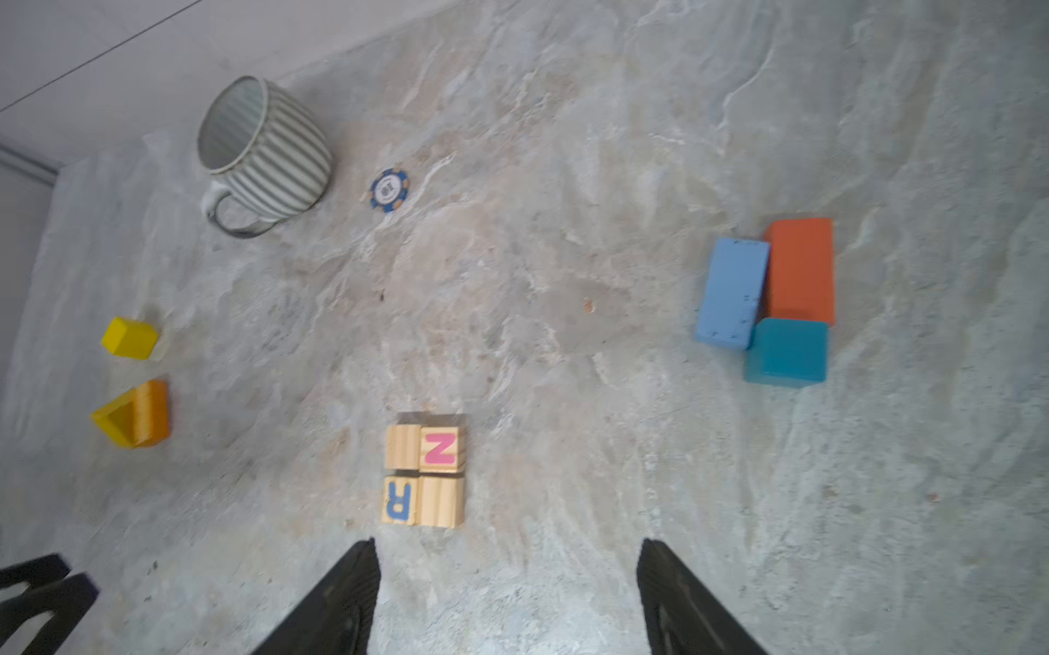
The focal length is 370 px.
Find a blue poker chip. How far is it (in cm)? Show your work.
Location: (391, 183)
Edge pixels: (382, 209), (397, 168)
Size in pixels = √((397 - 382)² + (209 - 168)²) = 44 px
Physical size ≈ 3.9 cm
Distance from the camera = focal length · physical size / size in pixels = 370 · 3.9 / 44 = 32.8 cm
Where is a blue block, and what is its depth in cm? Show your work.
Location: (734, 278)
Edge pixels: (721, 346), (744, 240)
Size in pixels = √((744 - 721)² + (346 - 240)²) = 108 px
Physical size ≈ 6.4 cm
Distance from the camera = focal length · physical size / size in pixels = 370 · 6.4 / 108 = 21.9 cm
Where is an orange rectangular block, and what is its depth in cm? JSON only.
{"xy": [799, 283], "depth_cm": 21.2}
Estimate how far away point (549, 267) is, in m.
0.28
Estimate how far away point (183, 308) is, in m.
0.41
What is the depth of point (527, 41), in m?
0.32
